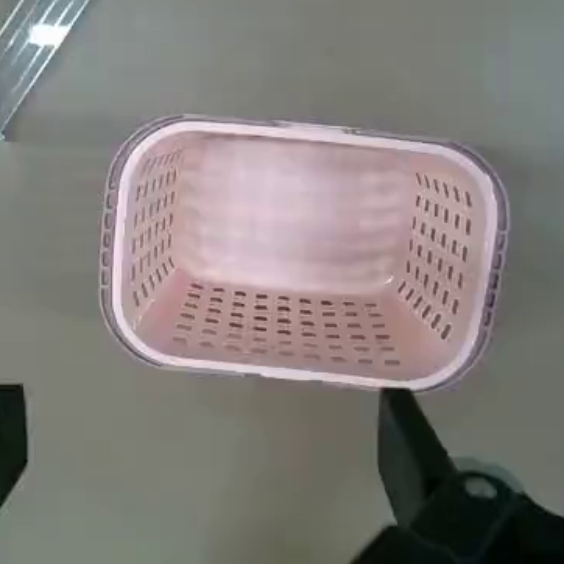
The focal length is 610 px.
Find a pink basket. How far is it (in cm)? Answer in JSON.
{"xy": [278, 250], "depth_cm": 62.9}
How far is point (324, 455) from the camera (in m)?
0.67
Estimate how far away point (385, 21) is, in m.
0.59
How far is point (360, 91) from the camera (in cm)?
60.3
